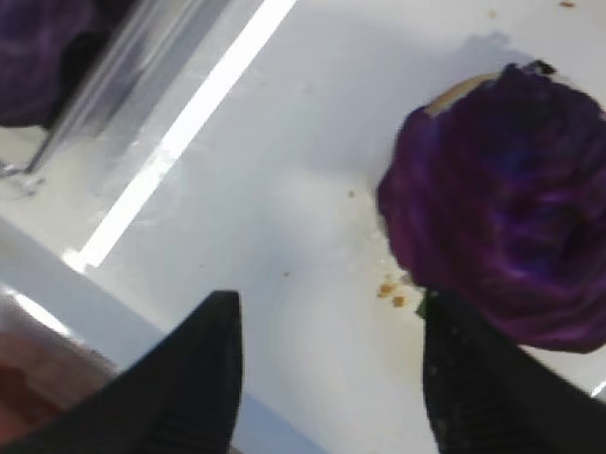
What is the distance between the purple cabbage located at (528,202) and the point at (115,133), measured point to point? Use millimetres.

151 mm

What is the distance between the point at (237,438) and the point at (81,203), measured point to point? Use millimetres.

111 mm

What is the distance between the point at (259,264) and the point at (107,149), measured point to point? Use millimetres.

74 mm

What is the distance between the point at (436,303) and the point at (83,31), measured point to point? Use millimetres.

140 mm

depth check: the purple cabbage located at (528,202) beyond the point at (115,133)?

No

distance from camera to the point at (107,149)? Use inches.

8.8 in

